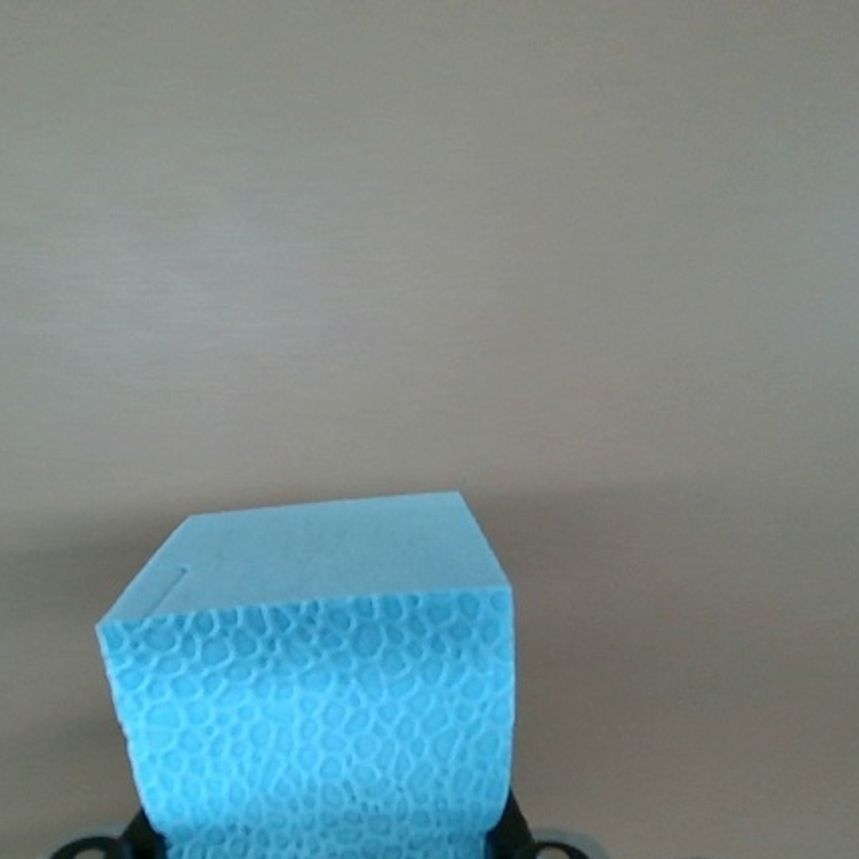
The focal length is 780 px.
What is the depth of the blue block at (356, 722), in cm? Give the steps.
Real span ≈ 5.8 cm
Endpoints: (129, 747), (514, 706)
Span in the image = √((514 - 129)² + (747 - 706)²) = 387 px
Depth = focal length × real span / span in the image = 780 × 5.8 / 387 = 11.7 cm
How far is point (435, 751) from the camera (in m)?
0.121
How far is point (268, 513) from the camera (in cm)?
18.4
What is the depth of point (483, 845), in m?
0.132
